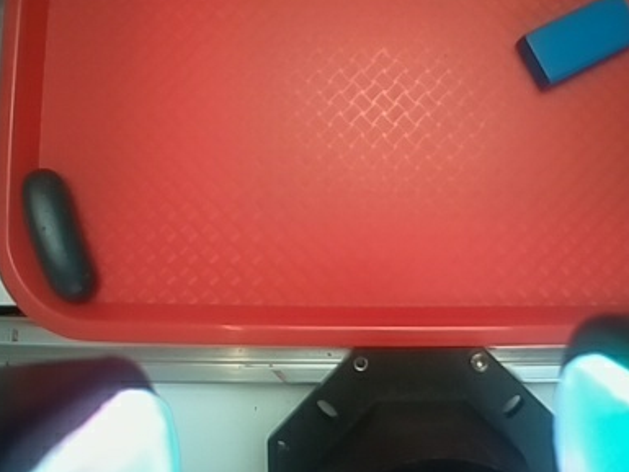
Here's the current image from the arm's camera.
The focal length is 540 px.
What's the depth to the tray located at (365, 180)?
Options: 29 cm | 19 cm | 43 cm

29 cm

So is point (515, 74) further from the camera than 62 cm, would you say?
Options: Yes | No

No

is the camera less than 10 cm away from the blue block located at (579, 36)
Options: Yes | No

No

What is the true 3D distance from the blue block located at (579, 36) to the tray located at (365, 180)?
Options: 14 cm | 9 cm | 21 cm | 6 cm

14 cm

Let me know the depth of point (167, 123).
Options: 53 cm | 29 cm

29 cm

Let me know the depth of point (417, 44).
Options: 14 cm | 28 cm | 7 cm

28 cm

